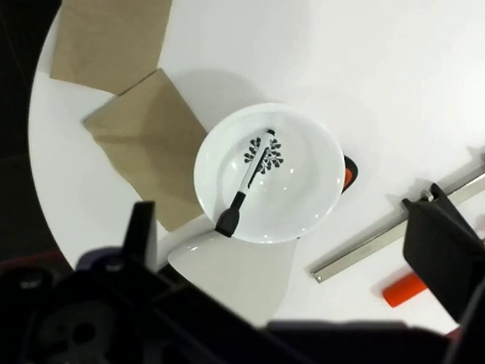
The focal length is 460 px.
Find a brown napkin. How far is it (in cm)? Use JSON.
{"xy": [156, 143], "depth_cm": 50.2}
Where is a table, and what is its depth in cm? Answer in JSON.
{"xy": [417, 52], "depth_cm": 47.3}
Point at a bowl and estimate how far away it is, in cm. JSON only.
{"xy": [309, 188], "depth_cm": 49.0}
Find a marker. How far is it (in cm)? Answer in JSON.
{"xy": [248, 183], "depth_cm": 47.5}
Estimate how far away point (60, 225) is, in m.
0.546
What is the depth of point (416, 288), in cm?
55.6
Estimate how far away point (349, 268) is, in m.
0.566
